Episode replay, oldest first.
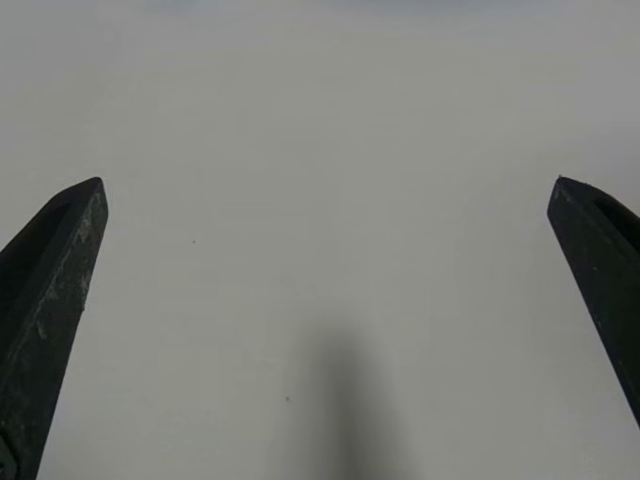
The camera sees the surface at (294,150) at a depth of ten inches.
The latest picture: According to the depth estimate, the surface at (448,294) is eight inches from the camera.
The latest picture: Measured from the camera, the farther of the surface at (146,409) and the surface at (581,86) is the surface at (581,86).
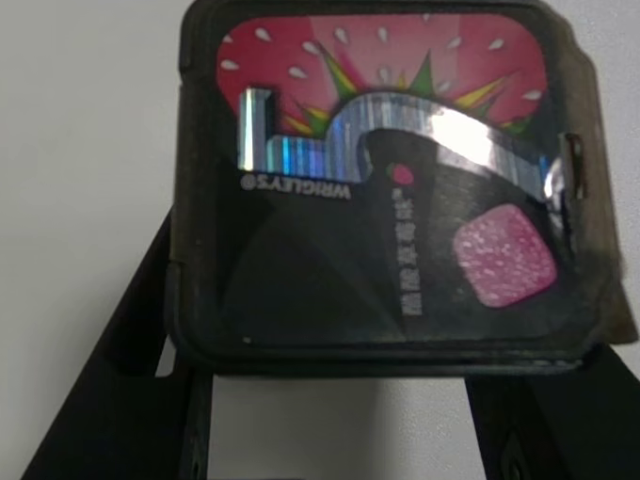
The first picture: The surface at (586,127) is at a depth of eleven inches.
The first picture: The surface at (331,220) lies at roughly nine inches from the camera.
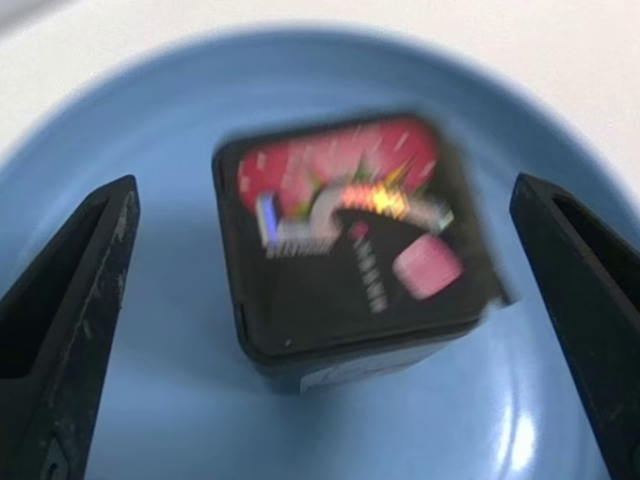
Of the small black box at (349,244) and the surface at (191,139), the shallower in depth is the small black box at (349,244).
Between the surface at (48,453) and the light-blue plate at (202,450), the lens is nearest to the surface at (48,453).
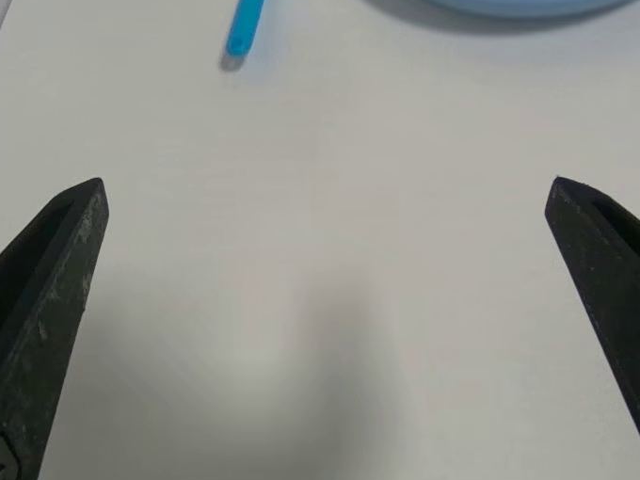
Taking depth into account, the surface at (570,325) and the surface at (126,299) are seven inches apart.
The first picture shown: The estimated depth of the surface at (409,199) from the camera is ten inches.
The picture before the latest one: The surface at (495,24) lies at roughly nine inches from the camera.
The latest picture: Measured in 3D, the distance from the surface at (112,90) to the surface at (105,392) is seven inches.
